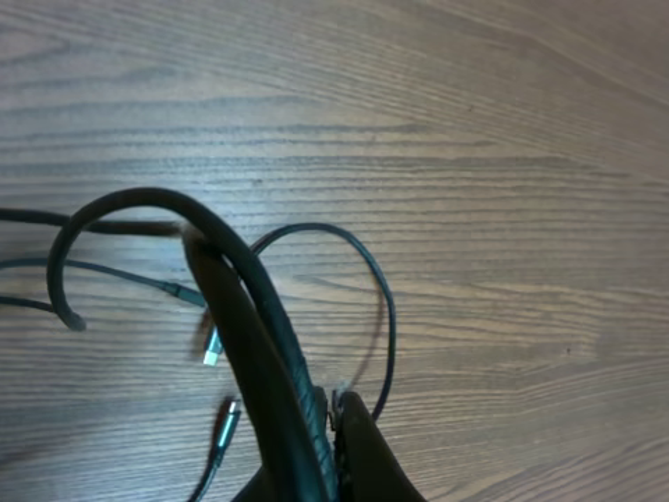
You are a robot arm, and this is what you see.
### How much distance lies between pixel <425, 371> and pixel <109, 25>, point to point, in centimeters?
30.7 cm

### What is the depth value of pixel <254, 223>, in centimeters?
28.6 cm

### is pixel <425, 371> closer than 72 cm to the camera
Yes

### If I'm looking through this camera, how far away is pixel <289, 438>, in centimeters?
6.0 cm

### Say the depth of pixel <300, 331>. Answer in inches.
11.8 in

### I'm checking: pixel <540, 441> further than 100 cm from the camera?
No

